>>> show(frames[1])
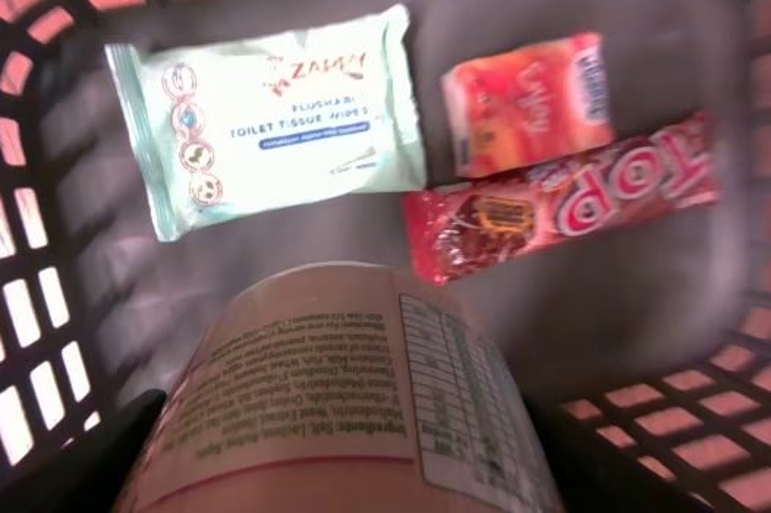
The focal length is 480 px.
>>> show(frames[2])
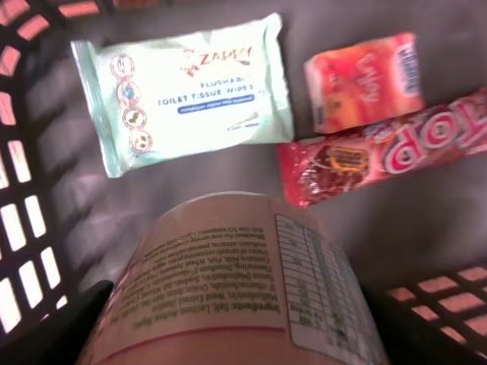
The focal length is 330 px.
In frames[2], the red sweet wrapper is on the right.
